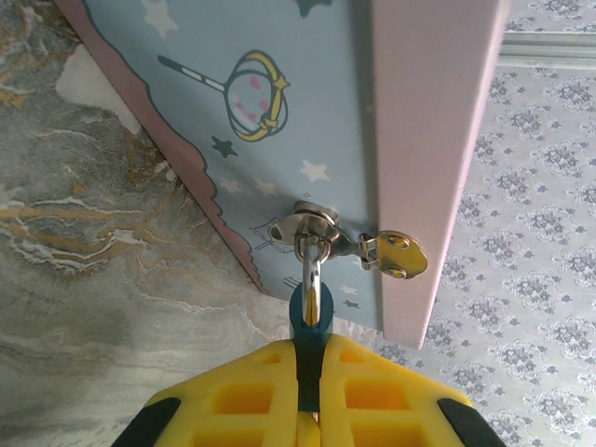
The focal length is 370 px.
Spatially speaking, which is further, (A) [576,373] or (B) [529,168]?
(B) [529,168]

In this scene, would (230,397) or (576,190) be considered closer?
(230,397)

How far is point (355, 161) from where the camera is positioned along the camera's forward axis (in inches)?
2.64

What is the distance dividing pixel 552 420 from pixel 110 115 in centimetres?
73.3

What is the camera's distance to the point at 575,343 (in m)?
0.57

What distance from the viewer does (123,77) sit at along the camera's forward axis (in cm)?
7.7

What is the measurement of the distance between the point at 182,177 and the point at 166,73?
0.04 metres

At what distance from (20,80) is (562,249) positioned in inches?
28.40

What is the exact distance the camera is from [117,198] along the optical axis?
0.09 m

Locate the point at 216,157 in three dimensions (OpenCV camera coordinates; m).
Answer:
(-0.020, -0.016, 0.086)

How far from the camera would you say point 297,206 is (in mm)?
87

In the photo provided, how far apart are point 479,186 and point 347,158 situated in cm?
67.0

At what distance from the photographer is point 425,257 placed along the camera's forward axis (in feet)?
0.27

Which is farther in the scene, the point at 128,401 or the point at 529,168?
the point at 529,168

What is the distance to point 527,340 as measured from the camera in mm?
596

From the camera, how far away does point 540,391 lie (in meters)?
0.58

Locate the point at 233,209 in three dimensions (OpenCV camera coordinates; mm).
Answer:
(-20, -4, 107)
